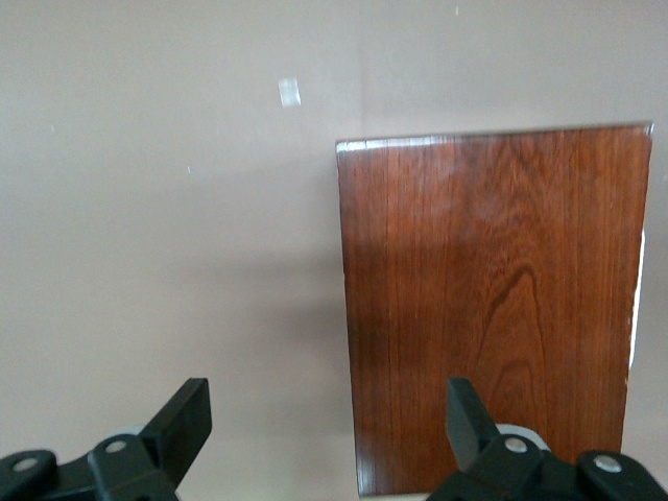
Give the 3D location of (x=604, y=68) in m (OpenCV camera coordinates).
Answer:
(0.338, -0.236, 0.506)

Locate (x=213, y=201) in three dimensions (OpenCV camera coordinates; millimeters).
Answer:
(-168, -72, 549)

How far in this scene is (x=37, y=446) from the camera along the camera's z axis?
0.633m

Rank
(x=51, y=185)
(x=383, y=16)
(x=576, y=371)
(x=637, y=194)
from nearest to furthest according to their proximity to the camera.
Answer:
(x=637, y=194) < (x=576, y=371) < (x=383, y=16) < (x=51, y=185)

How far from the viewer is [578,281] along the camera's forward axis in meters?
0.348

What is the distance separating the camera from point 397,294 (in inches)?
13.80

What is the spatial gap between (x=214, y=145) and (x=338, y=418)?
43.5 centimetres

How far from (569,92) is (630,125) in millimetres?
225

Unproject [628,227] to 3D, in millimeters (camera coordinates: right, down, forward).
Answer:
(245, -24, 337)

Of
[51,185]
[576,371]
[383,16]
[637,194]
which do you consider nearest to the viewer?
[637,194]

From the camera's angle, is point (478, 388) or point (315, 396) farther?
point (315, 396)

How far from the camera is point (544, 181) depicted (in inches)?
12.99

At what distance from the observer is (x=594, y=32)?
1.631ft

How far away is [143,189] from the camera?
1.792ft

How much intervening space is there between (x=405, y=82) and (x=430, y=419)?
1.301 feet

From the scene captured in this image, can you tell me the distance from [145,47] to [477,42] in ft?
1.372

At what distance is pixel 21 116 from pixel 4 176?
0.086 meters

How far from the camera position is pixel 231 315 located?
0.584m

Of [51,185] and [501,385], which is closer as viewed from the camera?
[501,385]

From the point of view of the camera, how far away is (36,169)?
0.542 m

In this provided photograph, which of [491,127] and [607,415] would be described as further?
[491,127]

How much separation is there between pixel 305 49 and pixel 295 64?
21 mm

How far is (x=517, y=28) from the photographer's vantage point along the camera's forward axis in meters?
0.497
